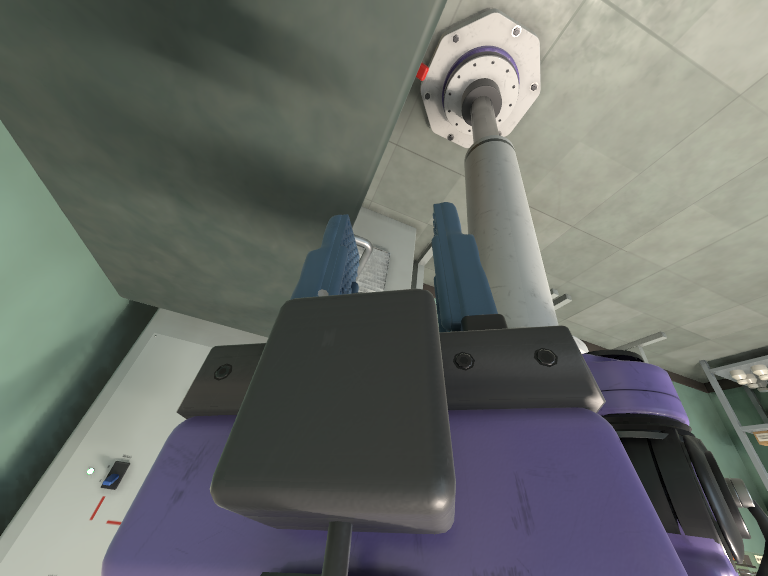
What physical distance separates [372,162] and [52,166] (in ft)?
1.383

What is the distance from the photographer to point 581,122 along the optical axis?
1.026 meters

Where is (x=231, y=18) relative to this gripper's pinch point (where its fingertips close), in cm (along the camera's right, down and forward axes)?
(-12.7, -18.5, 7.9)

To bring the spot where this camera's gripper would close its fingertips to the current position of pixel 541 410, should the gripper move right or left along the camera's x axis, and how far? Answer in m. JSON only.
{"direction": "right", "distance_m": 0.026}

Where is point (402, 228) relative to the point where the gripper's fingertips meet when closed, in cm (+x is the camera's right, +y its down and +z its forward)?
(8.7, -26.6, 130.7)

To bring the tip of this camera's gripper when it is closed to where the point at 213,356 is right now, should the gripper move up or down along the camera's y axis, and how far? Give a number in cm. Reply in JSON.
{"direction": "down", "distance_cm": 4.8}

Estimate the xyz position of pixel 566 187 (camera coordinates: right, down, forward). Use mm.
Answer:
(760, -418, 1225)

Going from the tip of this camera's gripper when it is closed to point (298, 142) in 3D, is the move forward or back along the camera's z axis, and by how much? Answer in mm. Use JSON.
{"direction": "forward", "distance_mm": 155}

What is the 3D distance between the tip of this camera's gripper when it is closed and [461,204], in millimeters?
1303

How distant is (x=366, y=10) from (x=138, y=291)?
0.683 m

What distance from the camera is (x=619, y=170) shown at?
3.742 ft

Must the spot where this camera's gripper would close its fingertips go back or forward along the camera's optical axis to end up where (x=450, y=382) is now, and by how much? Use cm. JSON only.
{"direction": "back", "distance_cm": 9.1}

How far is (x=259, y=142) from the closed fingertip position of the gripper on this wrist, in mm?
247

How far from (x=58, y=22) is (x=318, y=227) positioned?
0.282m

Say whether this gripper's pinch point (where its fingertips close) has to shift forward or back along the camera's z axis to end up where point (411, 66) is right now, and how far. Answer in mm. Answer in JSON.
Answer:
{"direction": "forward", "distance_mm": 89}

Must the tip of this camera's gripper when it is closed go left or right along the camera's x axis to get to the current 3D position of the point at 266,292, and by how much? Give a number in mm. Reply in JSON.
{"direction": "left", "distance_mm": 228}

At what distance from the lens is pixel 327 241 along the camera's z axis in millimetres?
132

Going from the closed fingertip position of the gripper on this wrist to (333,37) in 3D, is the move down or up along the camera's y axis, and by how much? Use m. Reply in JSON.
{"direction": "up", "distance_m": 0.171}

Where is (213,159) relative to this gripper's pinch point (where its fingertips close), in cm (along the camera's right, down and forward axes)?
(-20.2, -11.9, 18.5)

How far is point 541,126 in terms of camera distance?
41.44 inches
